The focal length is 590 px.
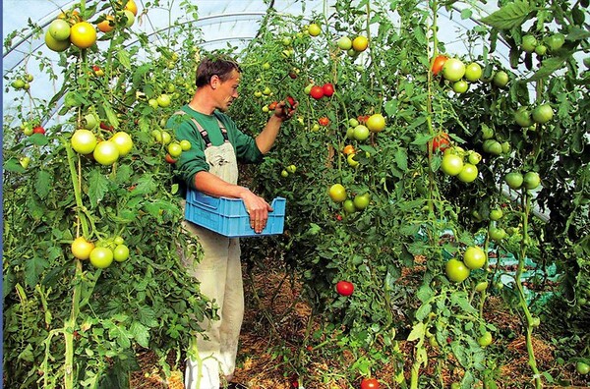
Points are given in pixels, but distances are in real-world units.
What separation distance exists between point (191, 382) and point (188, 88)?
221 cm

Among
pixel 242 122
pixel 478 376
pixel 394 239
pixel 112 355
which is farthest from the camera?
pixel 242 122

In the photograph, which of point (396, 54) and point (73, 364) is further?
point (396, 54)

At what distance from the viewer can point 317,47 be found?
348cm

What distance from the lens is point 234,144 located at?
9.39ft

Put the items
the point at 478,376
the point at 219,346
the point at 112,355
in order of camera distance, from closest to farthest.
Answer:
the point at 112,355, the point at 478,376, the point at 219,346

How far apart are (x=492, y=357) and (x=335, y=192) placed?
39.9 inches

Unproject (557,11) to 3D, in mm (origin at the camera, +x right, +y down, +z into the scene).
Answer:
(449, -314, 1004)

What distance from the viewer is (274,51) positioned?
133 inches

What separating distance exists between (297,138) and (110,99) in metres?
1.48

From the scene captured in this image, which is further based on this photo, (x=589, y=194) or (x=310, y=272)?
(x=310, y=272)

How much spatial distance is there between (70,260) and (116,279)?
0.15 m

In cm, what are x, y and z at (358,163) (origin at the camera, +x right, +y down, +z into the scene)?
(23, -11, 214)

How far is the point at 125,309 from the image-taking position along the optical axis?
5.53 feet

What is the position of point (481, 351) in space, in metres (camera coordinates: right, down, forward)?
(0.57, 0.48, 1.78)

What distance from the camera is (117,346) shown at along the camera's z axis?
1698mm

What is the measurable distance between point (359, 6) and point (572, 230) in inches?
45.7

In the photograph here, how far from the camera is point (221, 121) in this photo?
9.27 feet

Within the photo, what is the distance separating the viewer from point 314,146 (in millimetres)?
3109

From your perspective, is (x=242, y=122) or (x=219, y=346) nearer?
(x=219, y=346)

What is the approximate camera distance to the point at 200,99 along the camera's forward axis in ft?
8.82

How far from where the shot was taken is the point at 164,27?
6801 millimetres

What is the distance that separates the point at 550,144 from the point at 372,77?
0.71m
